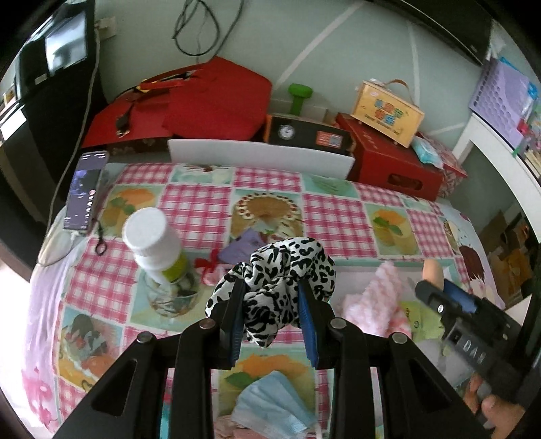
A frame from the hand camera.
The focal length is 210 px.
point 443,182 farther than point 201,109 by: 21.2 cm.
point 343,261 distance to camera: 29.3 cm.
camera-to-point 245,103 distance: 37.6 cm.
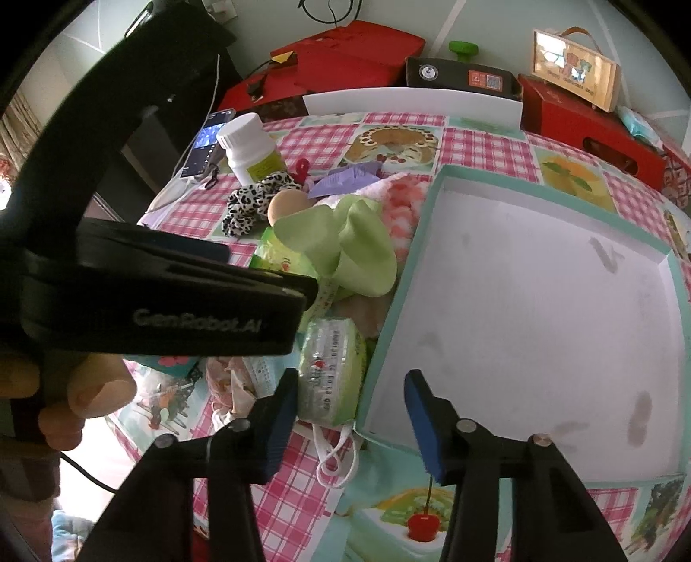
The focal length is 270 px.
point 399,234 farther than point 169,318 by: 13.4 cm.
point 412,394 distance to camera: 10.4 cm.
camera-to-point 305,496 distance: 14.0 cm.
